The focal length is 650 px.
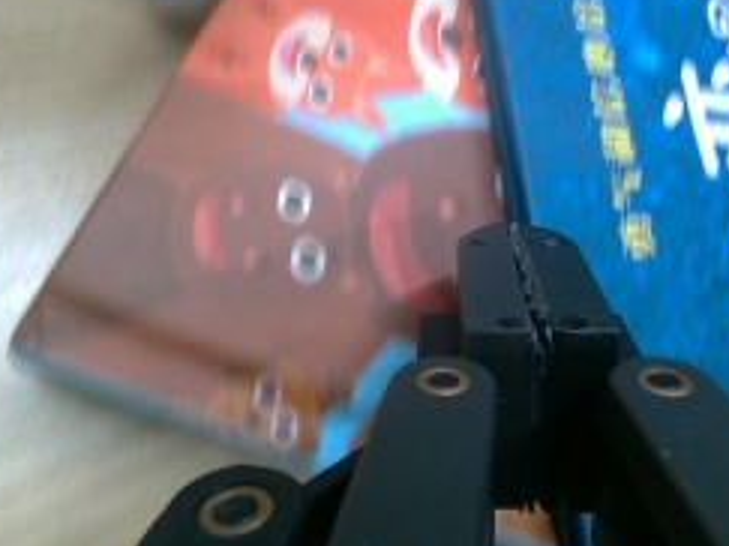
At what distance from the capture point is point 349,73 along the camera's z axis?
11.5 centimetres

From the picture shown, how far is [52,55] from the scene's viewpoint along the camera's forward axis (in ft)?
0.401

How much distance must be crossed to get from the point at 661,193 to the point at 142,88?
0.097m

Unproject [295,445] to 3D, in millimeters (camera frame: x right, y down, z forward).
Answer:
(-10, 25, 97)

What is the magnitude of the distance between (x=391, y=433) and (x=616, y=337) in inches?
1.16

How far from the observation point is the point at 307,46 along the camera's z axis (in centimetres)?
11.4

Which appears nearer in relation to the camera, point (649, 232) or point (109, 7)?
point (649, 232)

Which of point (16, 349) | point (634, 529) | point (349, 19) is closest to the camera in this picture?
point (634, 529)

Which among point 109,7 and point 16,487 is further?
point 109,7

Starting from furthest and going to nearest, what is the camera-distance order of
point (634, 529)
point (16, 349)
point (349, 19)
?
point (349, 19) > point (16, 349) > point (634, 529)

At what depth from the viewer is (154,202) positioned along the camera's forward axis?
0.329ft

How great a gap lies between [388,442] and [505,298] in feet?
0.088

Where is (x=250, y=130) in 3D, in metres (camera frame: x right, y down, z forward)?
(-0.018, -0.023, 0.107)

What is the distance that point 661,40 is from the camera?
0.127 m

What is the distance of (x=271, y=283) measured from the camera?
0.102 m

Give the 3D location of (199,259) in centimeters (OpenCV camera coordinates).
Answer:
(-2.4, -0.2, 10.0)

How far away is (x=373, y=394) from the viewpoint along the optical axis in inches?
4.01

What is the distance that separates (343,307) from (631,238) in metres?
0.049

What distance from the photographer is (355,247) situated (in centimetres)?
10.7

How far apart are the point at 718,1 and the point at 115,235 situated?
0.443 ft

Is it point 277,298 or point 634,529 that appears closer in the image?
point 634,529

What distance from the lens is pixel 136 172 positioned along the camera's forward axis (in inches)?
3.96

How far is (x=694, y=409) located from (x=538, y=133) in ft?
0.186
